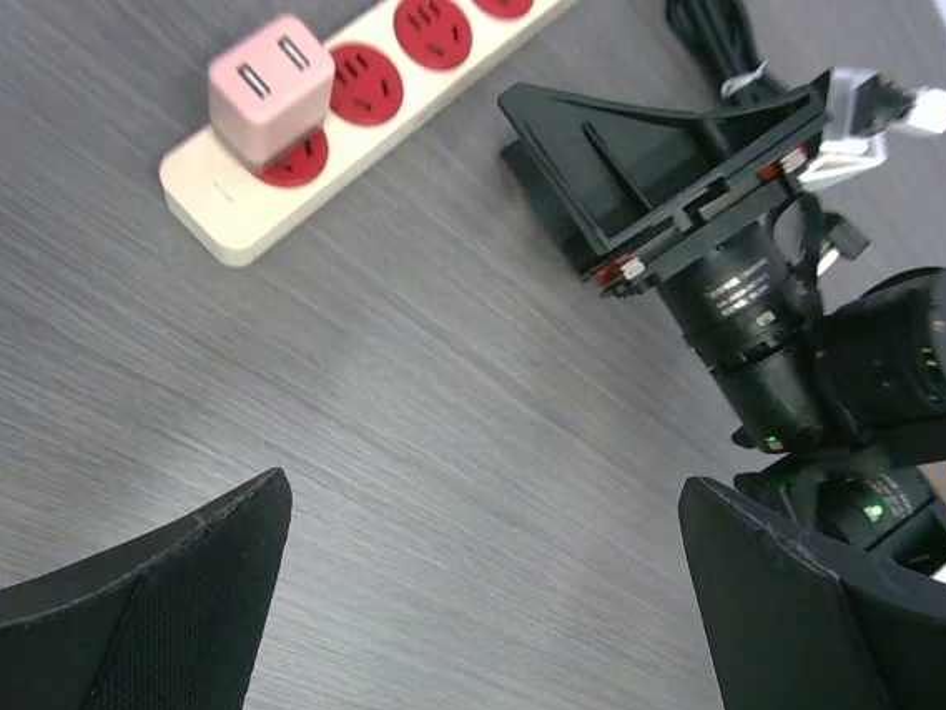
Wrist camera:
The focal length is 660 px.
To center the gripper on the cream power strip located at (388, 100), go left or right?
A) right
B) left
B
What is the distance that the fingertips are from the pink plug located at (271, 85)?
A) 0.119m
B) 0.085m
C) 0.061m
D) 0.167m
D
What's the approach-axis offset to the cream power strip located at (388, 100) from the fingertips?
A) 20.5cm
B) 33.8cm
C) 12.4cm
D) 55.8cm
A
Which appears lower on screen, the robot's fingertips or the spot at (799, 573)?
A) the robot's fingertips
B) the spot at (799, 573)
B
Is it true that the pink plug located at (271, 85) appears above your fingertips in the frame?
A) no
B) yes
B
